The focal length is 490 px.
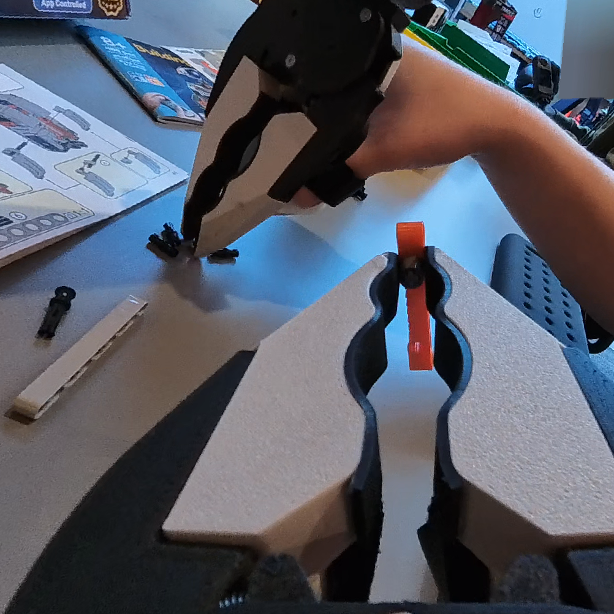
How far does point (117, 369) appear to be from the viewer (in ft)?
0.73

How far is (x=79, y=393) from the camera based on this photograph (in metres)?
0.21

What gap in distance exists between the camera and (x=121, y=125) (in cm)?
36.3

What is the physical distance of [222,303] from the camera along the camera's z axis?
0.904 feet

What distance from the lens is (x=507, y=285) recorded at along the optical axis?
16.12 inches

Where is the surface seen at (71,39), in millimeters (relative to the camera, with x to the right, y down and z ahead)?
(-168, -205, 427)

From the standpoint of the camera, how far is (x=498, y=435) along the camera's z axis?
0.238 feet

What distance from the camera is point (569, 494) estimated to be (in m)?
0.06

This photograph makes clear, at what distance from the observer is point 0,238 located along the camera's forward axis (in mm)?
238

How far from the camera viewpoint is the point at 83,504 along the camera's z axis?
0.255 ft

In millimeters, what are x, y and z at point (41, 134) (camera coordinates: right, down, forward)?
(-139, -97, 316)

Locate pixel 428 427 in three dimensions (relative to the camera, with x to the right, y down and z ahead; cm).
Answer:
(7.2, 6.7, 26.7)
